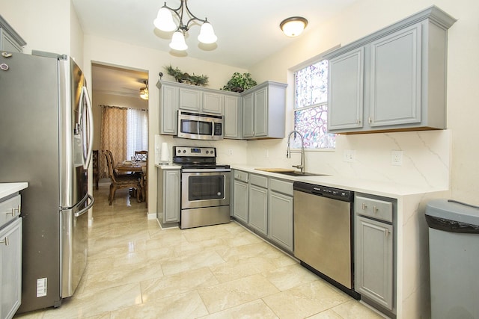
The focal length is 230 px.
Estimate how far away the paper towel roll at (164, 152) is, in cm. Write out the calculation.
Edge pixels: (165, 142), (164, 162)
Real size ~ 32.8 cm
Size in the image = sqrt((165 - 164)**2 + (162 - 142)**2) = 20 px
Distance = focal length * real size / size in the image = 230 * 32.8 / 20 = 377.2 cm
